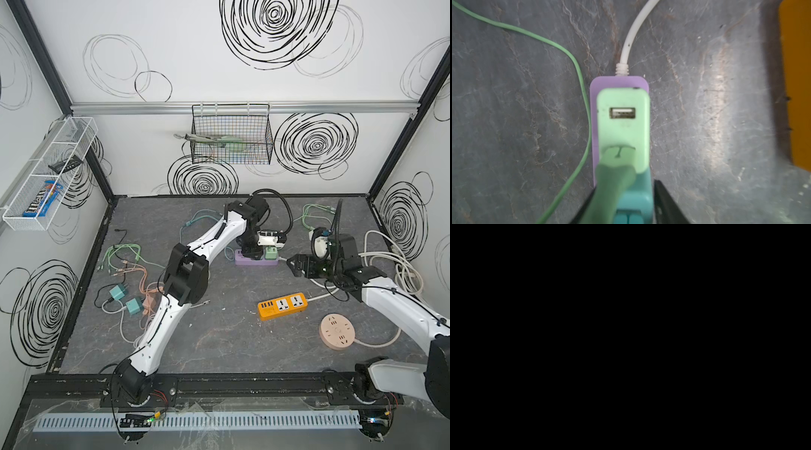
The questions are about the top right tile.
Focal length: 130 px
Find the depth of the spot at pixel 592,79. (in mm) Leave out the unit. 132
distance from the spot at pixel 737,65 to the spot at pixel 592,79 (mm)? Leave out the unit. 147
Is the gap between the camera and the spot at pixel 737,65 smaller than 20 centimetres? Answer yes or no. yes
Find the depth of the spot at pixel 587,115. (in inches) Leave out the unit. 5.4
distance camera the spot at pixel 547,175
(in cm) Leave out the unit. 15.0
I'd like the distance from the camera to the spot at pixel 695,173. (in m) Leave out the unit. 0.140
